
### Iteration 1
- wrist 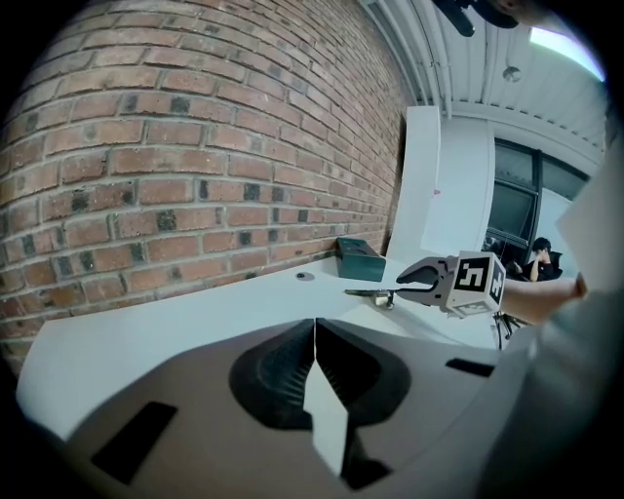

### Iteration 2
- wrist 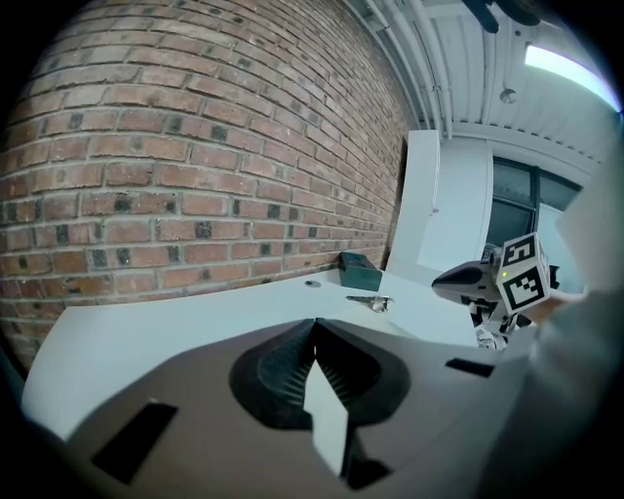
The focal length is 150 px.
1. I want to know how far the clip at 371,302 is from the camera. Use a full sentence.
In camera coordinates, the clip at 371,302 has a depth of 42.8 centimeters.
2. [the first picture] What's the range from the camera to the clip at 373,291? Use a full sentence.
The clip at 373,291 is at a depth of 37.5 centimeters.
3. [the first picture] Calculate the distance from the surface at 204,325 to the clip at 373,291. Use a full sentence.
From the surface at 204,325 to the clip at 373,291 it is 39.4 centimeters.
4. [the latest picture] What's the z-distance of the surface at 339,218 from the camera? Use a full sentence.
Judging by eye, the surface at 339,218 is 68.1 centimeters from the camera.
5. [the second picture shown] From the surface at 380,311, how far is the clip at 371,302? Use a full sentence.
The Euclidean distance from the surface at 380,311 to the clip at 371,302 measures 4.2 centimeters.
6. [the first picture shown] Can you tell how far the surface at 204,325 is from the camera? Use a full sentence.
The distance between the camera and the surface at 204,325 comes out to 21.2 centimeters.
